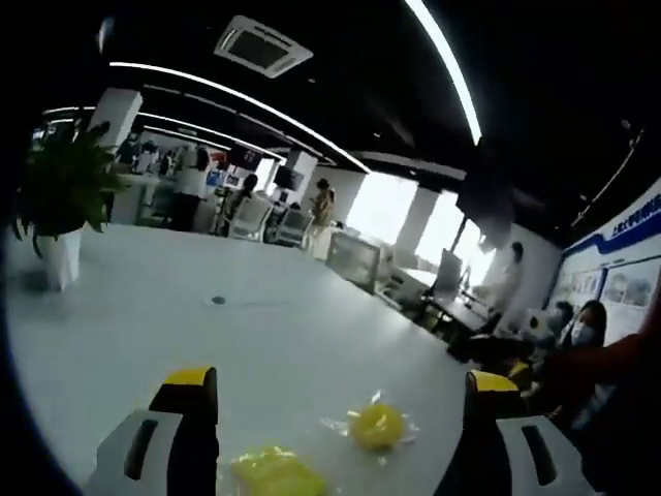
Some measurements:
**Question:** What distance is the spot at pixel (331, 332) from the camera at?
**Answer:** 56.5 centimeters.

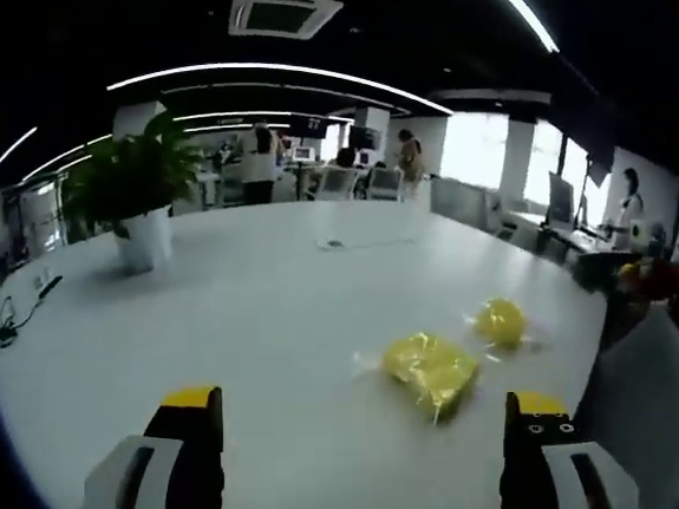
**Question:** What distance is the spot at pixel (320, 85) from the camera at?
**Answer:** 437.9 centimeters.

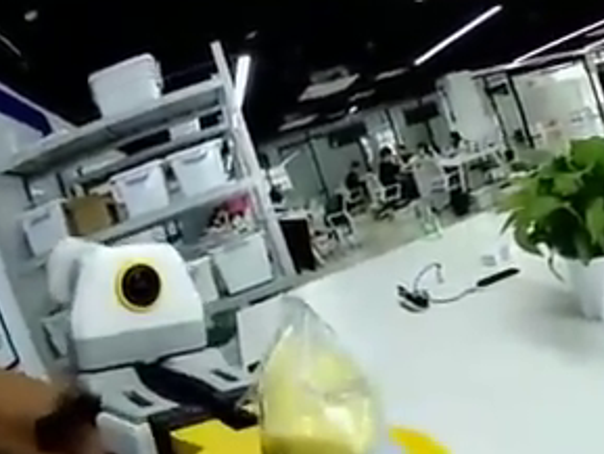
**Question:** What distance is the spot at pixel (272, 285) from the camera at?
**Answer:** 209.8 centimeters.

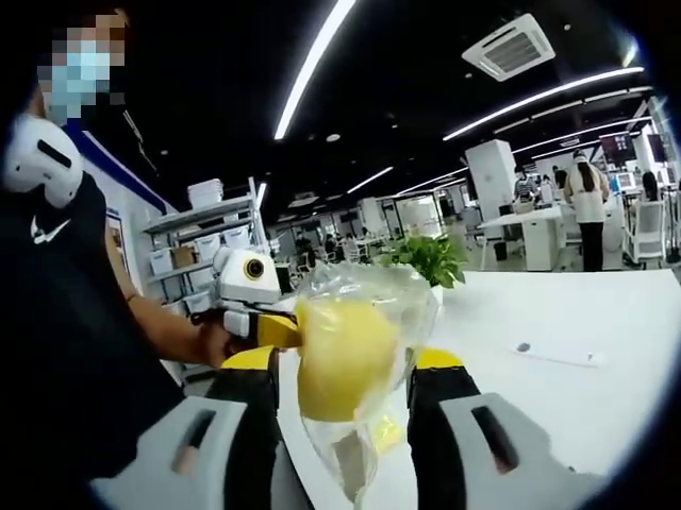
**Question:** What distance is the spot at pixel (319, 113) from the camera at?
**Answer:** 255.3 centimeters.

